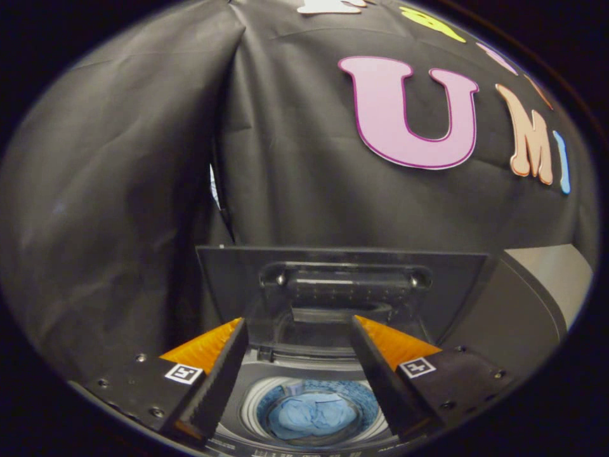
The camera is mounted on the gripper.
nearer item, the black cloth wall at x=144, y=158 vs the surface at x=305, y=106 = black cloth wall at x=144, y=158
the surface at x=212, y=141 depth value (centimeters) = 33
depth at the surface at x=277, y=282 (centimeters) = 22
distance camera to the surface at x=434, y=263 (centimeters) = 19
nearer item, the surface at x=383, y=124 vs the surface at x=192, y=164 = surface at x=192, y=164
Distance (the surface at x=277, y=282, the black cloth wall at x=144, y=158) (centimeters) = 25
